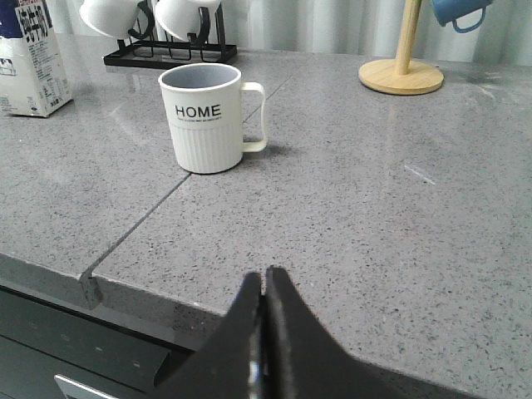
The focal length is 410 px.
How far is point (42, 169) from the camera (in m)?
0.462
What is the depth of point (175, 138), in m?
0.428
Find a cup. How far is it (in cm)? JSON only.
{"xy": [202, 93], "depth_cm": 38.5}
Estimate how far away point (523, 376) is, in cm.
24.2
